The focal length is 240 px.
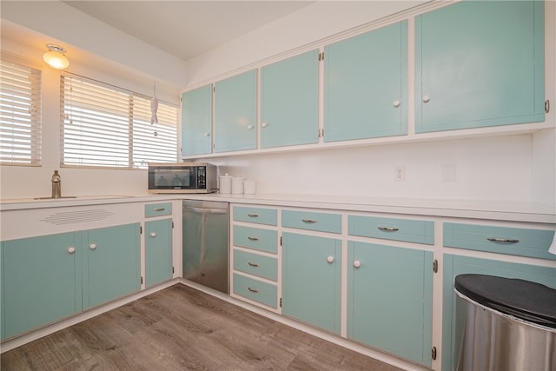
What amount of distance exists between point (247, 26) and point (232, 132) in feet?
3.33

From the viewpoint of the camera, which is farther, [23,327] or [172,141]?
[172,141]

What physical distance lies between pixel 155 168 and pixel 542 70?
3065 millimetres

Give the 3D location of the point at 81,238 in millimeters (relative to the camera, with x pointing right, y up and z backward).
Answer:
(-1515, -408, -1810)

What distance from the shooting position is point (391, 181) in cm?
192

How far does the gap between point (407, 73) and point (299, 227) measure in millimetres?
1285

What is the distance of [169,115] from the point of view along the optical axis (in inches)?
121

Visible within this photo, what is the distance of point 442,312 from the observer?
1271 millimetres

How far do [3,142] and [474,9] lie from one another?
3.39 meters

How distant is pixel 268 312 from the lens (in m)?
1.94

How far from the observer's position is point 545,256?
1062mm

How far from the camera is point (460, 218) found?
48.2 inches

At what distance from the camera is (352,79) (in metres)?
1.77

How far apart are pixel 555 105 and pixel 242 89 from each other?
2.20 metres

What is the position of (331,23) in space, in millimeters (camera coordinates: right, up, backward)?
(419, 1274, -1843)

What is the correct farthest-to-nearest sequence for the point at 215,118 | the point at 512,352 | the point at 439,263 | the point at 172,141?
1. the point at 172,141
2. the point at 215,118
3. the point at 439,263
4. the point at 512,352

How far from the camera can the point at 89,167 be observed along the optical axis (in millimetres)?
2328

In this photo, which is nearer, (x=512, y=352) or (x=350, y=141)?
(x=512, y=352)

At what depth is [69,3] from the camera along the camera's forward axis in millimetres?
1930

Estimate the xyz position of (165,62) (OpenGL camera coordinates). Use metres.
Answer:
(-1.29, 1.41, -2.70)

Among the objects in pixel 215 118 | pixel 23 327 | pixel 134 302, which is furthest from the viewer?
pixel 215 118

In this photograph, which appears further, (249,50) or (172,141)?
(172,141)

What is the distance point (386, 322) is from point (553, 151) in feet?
4.27
